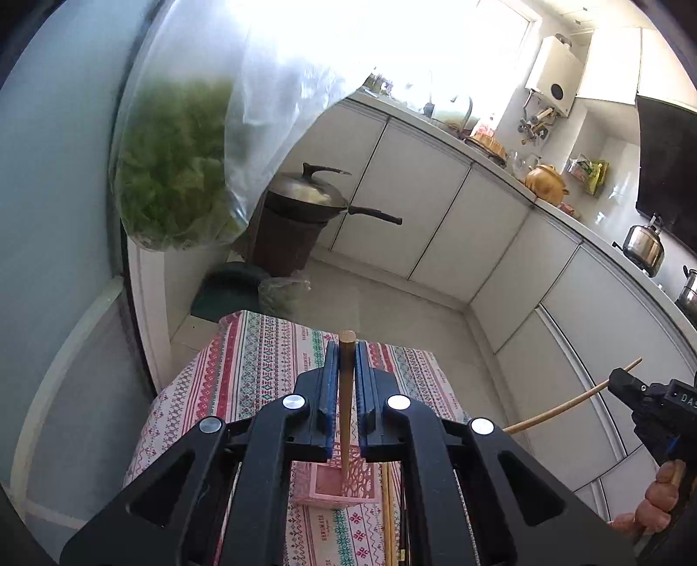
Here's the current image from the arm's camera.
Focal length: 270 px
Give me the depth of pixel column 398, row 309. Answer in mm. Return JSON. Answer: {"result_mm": 1234}
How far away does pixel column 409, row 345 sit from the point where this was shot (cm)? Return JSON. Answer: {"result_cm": 105}
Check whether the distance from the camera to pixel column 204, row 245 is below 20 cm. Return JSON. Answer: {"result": true}
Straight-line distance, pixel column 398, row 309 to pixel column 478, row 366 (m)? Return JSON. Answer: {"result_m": 0.47}
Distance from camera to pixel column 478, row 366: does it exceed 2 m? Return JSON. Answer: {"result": false}
